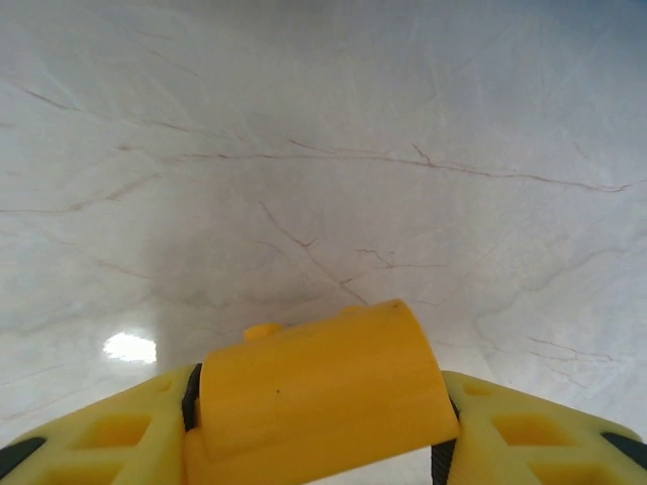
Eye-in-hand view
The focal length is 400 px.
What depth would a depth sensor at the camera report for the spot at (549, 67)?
Approximately 10.4 cm

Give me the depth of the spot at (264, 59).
Approximately 9.4 cm

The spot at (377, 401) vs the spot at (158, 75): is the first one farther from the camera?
No

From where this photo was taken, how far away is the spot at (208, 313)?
Approximately 10.4 cm

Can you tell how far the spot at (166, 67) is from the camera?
Approximately 9.1 cm

